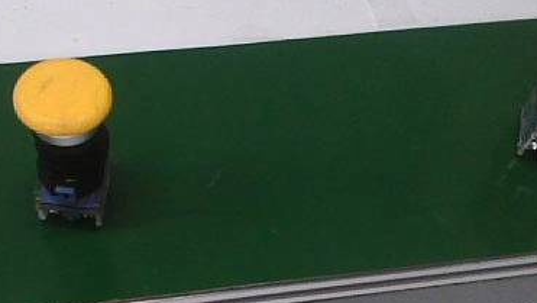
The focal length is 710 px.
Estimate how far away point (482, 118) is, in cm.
37.6
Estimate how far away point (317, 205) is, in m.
0.34
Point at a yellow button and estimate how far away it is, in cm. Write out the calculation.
Pixel: (64, 97)
Edge pixels: (13, 96), (112, 96)
Apparent size = 112 − 13 = 99 px
Actual size ≈ 3.8 cm
Depth = focal length × actual size ÷ apparent size = 710 × 3.8 ÷ 99 = 27.3 cm
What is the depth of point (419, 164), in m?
0.36
